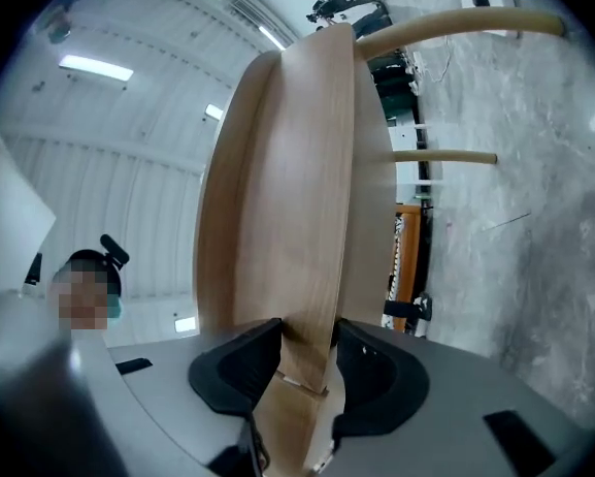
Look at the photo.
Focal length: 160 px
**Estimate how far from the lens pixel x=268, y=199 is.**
It's 11.7cm away.

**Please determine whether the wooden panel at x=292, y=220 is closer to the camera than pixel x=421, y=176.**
yes

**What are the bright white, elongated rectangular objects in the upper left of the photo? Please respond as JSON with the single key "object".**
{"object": "ceiling lights"}

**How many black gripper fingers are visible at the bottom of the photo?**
Two black gripper fingers are visible.

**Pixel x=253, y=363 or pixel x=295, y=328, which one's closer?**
Pixel x=253, y=363.

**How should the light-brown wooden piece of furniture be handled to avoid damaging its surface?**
Grip its edge firmly without scraping.

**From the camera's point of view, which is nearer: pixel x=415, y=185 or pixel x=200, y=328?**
Pixel x=200, y=328.

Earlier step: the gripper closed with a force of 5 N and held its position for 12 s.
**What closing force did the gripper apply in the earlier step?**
The gripper applied a closing force of 5 N.

